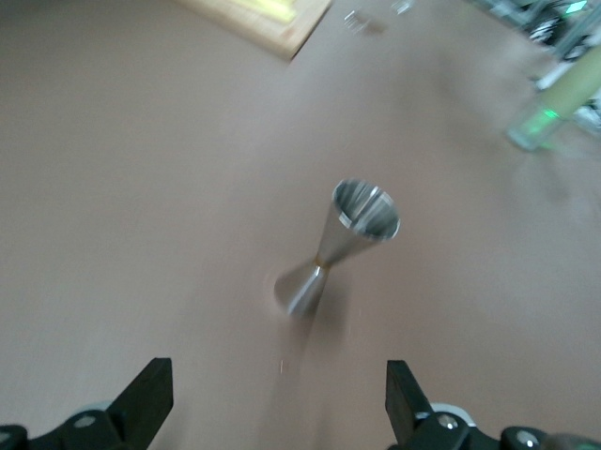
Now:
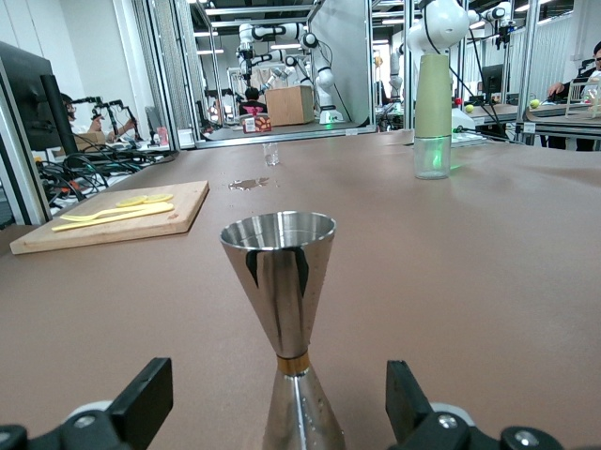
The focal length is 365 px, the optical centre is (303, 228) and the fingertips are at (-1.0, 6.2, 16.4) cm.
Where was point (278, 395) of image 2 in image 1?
[303, 269]
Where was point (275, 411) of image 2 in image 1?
[296, 274]
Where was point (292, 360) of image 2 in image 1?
[323, 261]
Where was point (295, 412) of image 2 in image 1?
[306, 281]
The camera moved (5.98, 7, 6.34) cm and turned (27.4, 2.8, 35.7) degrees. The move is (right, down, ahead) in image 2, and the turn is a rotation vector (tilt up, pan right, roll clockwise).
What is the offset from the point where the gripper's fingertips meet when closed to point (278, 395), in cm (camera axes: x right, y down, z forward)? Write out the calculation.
Same point in image 1: (303, 269)
Lens distortion: small
Without the rotation = (303, 269) rotated by (-27.4, -2.8, -35.7) degrees = (373, 455)
Parallax in x = 373 - 278 = 95 px
Pixels from centre = 373 - 303 = 70 px
Depth = (focal length * move right - pixels from centre * move ahead) / parallax = (365 * 5.98 - 70 * 6.34) / 95 = (2182.7 - 443.8) / 95 = 1738.9 / 95 = 18.3 cm
Right of the camera = (x - centre x) * depth / focal length = (278 - 303) * 18.3 / 365 = -1.3 cm
Down from the camera = (y - centre y) * depth / focal length = (395 - 228) * 18.3 / 365 = 8.4 cm
From the fingertips = (right, down, depth) - fingertips = (-1.3, 8.4, 18.3) - (-1.0, 6.2, 16.4) = (-0.3, 2.2, 1.9) cm
Between the fingers? no
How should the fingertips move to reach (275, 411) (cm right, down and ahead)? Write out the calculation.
Same point in image 1: (296, 274)
Lens distortion: small
Without the rotation = (296, 274) rotated by (-27.4, -2.8, -35.7) degrees = (370, 466)
Parallax in x = 370 - 275 = 95 px
Pixels from centre = 370 - 303 = 67 px
Depth = (focal length * move right - pixels from centre * move ahead) / parallax = (365 * 5.98 - 67 * 6.34) / 95 = (2182.7 - 424.78) / 95 = 1757.92 / 95 = 18.5 cm
Right of the camera = (x - centre x) * depth / focal length = (275 - 303) * 18.5 / 365 = -1.4 cm
Down from the camera = (y - centre y) * depth / focal length = (411 - 228) * 18.5 / 365 = 9.3 cm
From the fingertips = (right, down, depth) - fingertips = (-1.4, 9.3, 18.5) - (-1.0, 6.2, 16.4) = (-0.4, 3.1, 2.1) cm
Between the fingers? no
